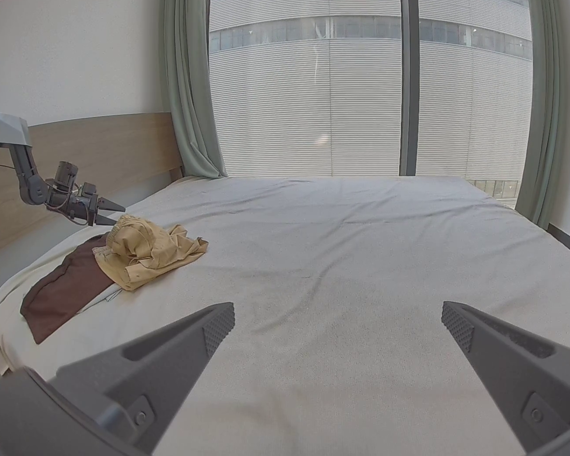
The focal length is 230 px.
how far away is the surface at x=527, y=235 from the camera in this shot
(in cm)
About 50.2cm.
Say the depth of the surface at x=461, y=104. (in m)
The depth is 1.021m.
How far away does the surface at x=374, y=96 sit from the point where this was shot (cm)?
Around 124.7cm.
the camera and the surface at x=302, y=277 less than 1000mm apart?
Yep
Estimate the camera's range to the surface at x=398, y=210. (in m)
Approximately 0.826m.
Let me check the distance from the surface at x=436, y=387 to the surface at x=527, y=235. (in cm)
Just about 68.1cm.
